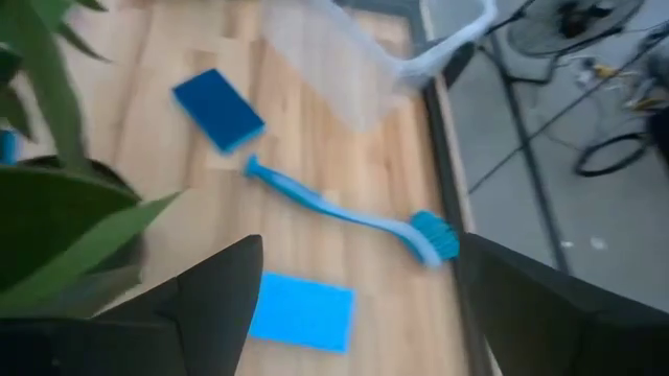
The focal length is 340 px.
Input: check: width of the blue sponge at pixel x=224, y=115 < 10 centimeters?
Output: Yep
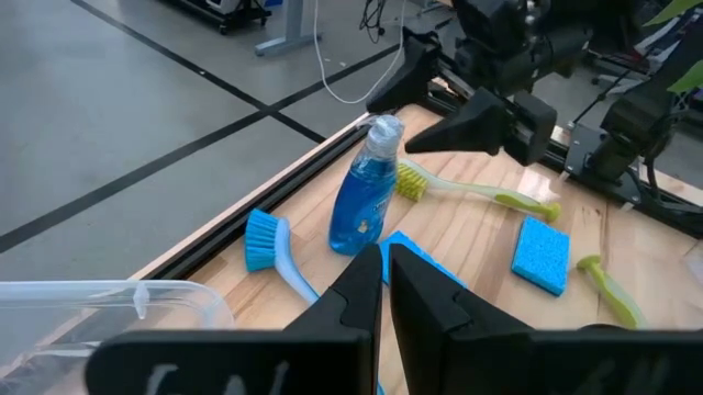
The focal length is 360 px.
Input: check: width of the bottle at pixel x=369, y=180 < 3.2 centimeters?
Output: Nope
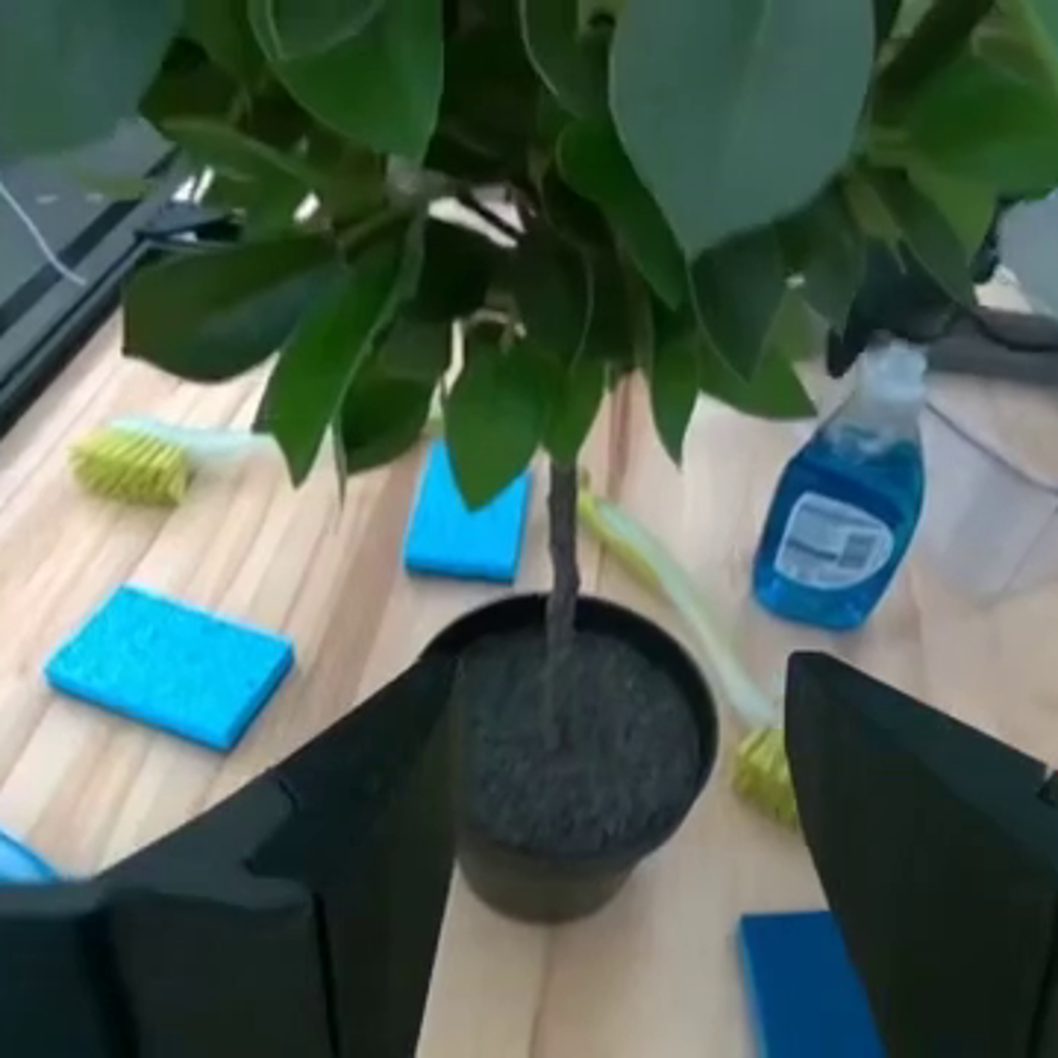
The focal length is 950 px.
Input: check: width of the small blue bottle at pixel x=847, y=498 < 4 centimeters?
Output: Nope
